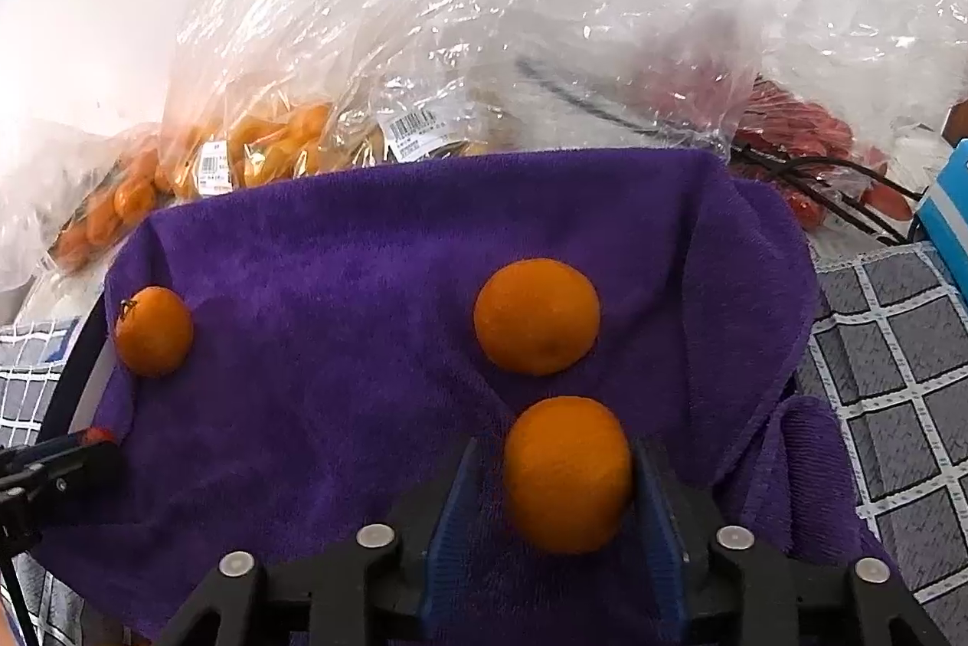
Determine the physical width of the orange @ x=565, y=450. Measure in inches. 1.2 in
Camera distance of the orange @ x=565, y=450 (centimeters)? 10.3 cm
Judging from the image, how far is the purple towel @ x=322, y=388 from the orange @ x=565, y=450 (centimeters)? 10.4 cm
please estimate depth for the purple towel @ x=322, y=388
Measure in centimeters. 15.9 cm
